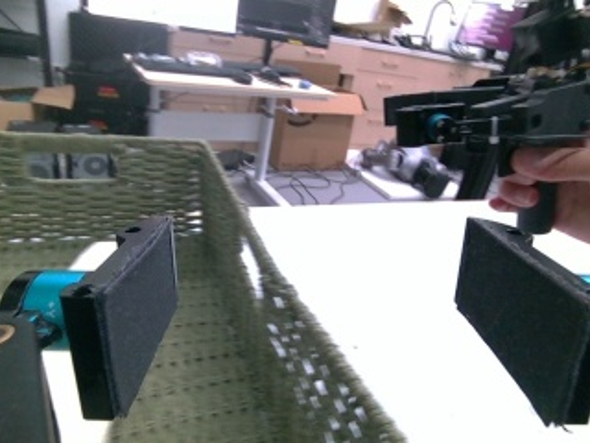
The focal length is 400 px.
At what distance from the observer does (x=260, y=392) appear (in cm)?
28.6

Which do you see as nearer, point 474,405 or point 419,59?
point 474,405

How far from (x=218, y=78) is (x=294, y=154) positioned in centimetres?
108.8

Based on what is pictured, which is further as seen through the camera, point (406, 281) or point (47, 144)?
point (406, 281)

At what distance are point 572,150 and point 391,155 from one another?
255.8cm

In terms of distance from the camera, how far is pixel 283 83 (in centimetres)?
171.6

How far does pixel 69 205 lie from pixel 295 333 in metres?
0.299

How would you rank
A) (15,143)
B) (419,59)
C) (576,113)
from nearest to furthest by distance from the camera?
(576,113) < (15,143) < (419,59)

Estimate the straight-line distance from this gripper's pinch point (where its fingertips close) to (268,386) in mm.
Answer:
191

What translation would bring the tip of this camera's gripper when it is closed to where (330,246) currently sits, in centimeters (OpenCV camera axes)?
(4.0, 2.6, 40.2)

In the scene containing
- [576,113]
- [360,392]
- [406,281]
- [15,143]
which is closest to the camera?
[360,392]

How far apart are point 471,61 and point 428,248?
3.295 meters

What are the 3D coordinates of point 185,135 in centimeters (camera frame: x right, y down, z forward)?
(-54.3, -42.4, 194.7)

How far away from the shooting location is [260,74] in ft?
5.764

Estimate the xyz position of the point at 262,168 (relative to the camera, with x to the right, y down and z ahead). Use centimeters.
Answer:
(-17.9, -28.8, 218.3)

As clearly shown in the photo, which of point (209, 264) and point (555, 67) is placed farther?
point (209, 264)

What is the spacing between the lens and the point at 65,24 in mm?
2582

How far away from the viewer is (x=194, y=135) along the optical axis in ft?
6.453

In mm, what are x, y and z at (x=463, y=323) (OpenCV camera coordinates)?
(171, 104, 414)

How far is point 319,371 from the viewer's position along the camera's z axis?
0.191 m

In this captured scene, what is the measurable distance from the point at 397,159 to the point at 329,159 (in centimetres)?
45.7

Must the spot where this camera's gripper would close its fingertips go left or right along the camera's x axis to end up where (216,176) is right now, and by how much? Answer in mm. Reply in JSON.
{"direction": "left", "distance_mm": 76}

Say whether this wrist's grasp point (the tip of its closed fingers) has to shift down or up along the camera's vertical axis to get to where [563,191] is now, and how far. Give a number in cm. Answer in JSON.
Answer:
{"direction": "up", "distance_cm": 2.8}

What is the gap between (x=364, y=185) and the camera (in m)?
2.692

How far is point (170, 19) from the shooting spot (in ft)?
5.176

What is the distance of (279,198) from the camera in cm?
207.9

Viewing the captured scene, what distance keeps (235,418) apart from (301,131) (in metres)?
2.410
